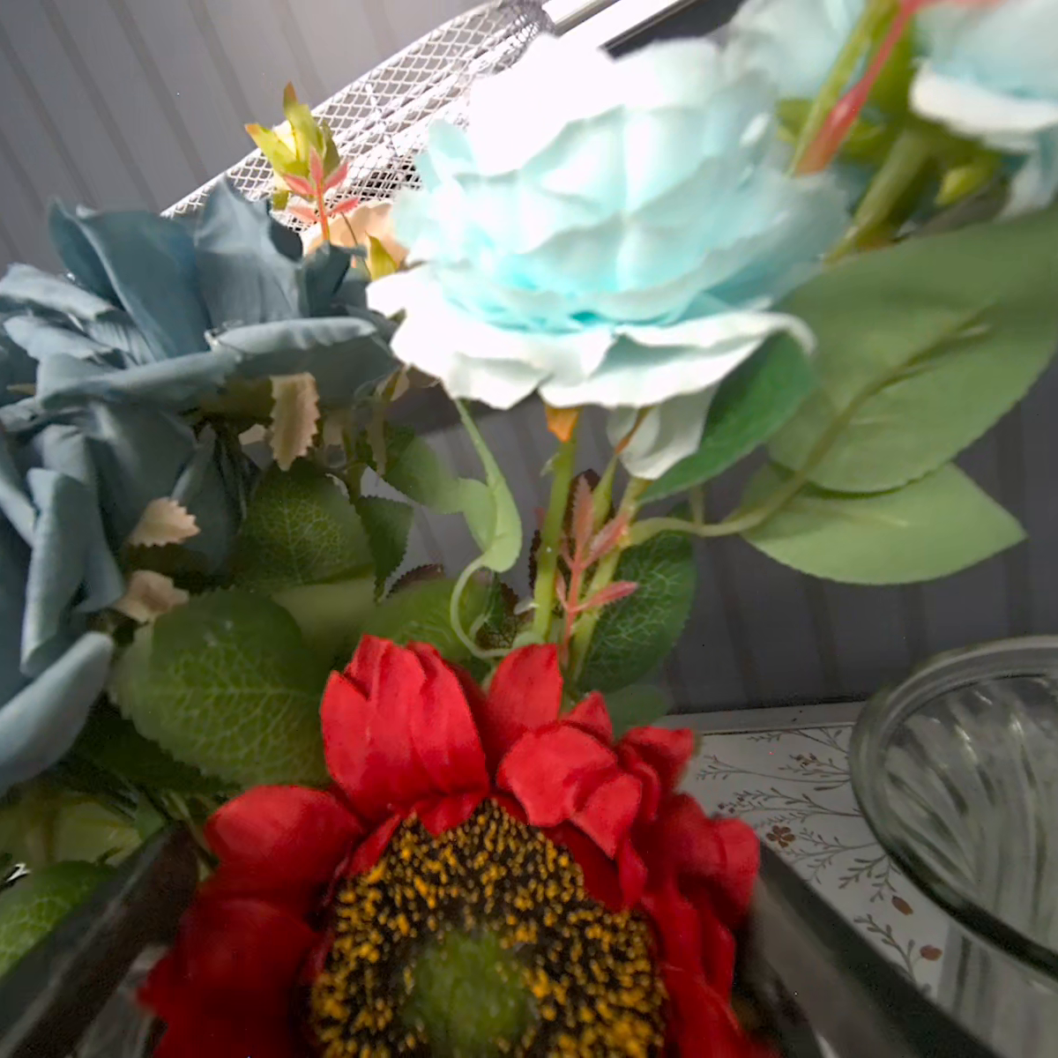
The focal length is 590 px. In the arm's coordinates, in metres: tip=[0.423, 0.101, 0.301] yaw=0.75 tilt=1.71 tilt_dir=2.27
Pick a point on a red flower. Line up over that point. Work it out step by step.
Red flower: at (558, 853)
Where the gripper would land: (447, 854)
Gap right in the picture ≈ 0.017 m
Gap up in the picture ≈ -0.004 m
Picture right, in the arm's axes = (cos(yaw), sin(yaw)) = (cos(0.75), sin(0.75)) = (0.732, 0.682)
Picture up, in the arm's axes = (-sin(yaw), cos(yaw)) = (-0.682, 0.732)
Move = gap right * picture right + gap up * picture up = 0.017 * (0.732, 0.682) + (-0.004) * (-0.682, 0.732) = (0.015, 0.009) m
Target = tip + move = (0.423, 0.101) + (0.015, 0.009) = (0.438, 0.110) m
Distance to move = sqrt(0.015^2 + 0.009^2) = 0.017 m
Lined up before the move (within 0.02 m)? 0.017 < 0.02, so yes
